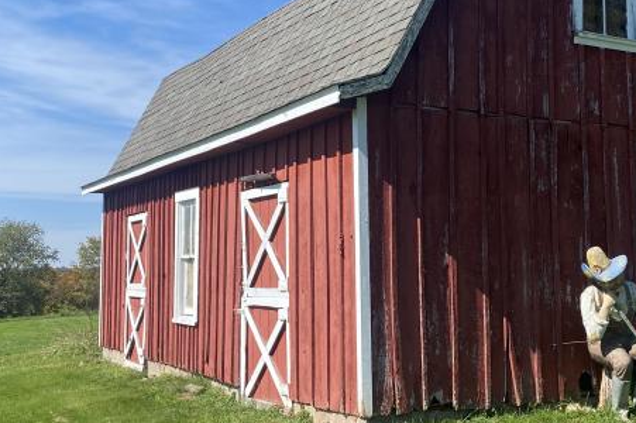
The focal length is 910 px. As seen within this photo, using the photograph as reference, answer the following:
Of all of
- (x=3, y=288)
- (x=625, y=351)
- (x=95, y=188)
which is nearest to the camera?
(x=625, y=351)

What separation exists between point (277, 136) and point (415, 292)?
259cm

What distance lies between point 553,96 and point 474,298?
2.20 meters

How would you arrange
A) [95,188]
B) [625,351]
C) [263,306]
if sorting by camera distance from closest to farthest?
[625,351] → [263,306] → [95,188]

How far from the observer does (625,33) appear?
30.5 feet

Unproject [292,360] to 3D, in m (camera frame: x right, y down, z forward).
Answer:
(-0.23, 1.45, 9.21)

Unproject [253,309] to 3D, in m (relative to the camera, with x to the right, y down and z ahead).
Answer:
(-0.70, 1.07, 10.31)

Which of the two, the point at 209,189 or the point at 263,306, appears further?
the point at 209,189

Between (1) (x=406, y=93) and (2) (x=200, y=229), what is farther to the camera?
(2) (x=200, y=229)

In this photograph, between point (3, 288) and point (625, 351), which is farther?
point (3, 288)

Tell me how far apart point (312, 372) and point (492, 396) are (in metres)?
1.71

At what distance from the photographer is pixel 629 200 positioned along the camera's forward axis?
9077 millimetres

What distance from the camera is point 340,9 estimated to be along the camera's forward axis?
33.2ft

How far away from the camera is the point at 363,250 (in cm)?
788

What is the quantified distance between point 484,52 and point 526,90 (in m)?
0.59

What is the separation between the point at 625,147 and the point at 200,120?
19.4ft

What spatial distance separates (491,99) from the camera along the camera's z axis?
8.54 meters

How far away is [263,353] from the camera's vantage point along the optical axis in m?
9.90

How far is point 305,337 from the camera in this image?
8.94m

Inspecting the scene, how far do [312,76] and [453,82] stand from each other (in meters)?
1.47

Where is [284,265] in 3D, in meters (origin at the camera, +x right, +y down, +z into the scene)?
(-0.33, 0.55, 9.50)

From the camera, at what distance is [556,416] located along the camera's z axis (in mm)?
8018

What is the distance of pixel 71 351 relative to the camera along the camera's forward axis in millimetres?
18767
